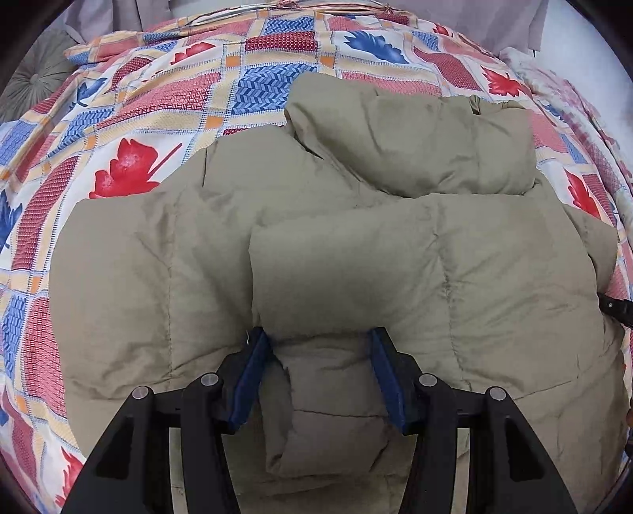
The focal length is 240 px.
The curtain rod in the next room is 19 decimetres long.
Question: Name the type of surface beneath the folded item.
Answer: a bed with a patterned cover

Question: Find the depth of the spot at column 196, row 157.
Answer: 5.6 inches

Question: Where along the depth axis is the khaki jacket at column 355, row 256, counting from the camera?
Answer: 4.1 inches

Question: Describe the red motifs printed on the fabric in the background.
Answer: leaf shapes

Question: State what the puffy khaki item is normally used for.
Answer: wearing to keep warm

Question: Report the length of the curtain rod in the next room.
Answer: The curtain rod is 19 decimetres long.

